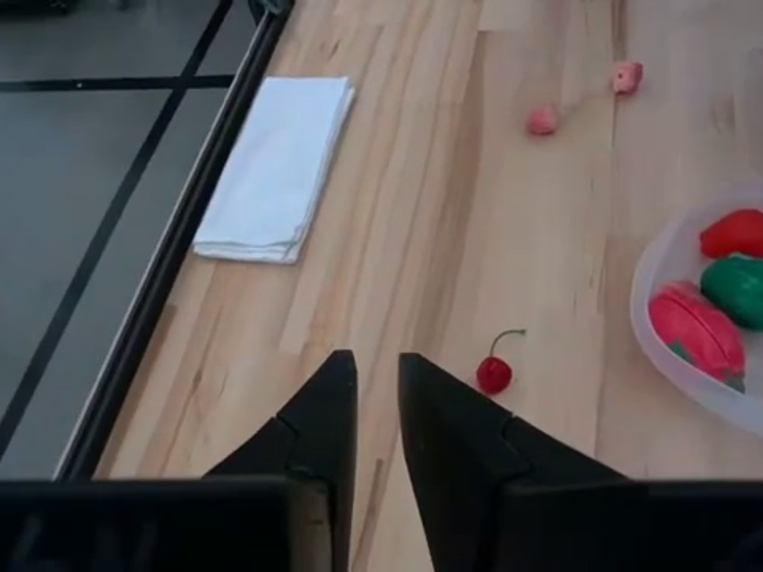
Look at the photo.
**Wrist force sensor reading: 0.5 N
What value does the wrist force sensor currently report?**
The wrist force sensor reports 0.5 N.

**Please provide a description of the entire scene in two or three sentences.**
A black two-fingered gripper is positioned above a light wooden tabletop on which a red cherry with a stem rests. A folded white cloth lies near the left edge of the table, and two small pink objects are located toward the top right. At the right side, a pale translucent bowl holds red and green objects.

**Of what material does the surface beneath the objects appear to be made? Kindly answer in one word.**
Wood

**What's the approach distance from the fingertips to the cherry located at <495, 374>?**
Along where the gripper points, the separation between its tips and the cherry located at <495, 374> is 0.244m.

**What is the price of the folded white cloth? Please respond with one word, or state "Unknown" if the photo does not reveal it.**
Unknown

